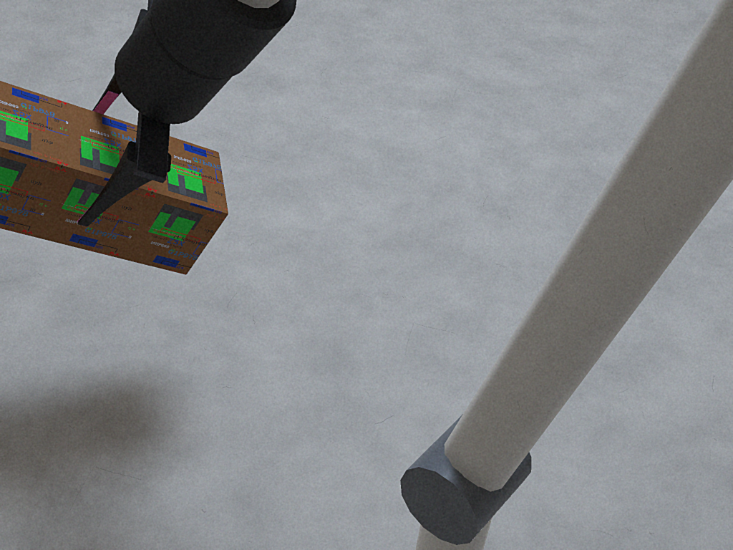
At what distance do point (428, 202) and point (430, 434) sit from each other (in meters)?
0.340

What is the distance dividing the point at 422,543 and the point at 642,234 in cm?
30.2

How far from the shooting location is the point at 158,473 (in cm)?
80.8

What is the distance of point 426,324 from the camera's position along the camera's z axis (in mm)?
970

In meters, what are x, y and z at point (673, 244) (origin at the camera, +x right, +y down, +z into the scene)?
(0.130, -0.013, 0.420)

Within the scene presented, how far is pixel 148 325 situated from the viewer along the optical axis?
3.071 ft

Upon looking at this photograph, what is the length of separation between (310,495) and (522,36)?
2.887ft

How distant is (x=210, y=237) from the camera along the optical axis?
753 mm

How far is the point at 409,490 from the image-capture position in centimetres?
59.8

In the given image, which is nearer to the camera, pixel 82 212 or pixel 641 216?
pixel 641 216

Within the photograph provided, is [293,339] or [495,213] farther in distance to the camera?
[495,213]

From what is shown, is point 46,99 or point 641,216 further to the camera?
point 46,99

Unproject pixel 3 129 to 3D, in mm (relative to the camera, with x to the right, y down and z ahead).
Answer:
(-241, -97, 663)

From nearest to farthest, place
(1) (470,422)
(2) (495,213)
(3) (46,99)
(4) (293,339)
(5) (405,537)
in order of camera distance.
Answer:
(1) (470,422)
(3) (46,99)
(5) (405,537)
(4) (293,339)
(2) (495,213)

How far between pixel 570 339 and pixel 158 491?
17.34 inches

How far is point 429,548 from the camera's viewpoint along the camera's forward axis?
631 millimetres

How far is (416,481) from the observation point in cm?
58.9

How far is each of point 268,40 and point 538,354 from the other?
231mm

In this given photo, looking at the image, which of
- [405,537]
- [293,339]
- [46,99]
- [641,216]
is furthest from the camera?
[293,339]

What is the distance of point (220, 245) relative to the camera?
1034 mm

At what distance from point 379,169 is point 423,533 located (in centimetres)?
60.4

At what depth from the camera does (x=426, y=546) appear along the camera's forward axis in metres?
0.633

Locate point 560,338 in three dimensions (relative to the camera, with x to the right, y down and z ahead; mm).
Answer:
(92, 30, 473)
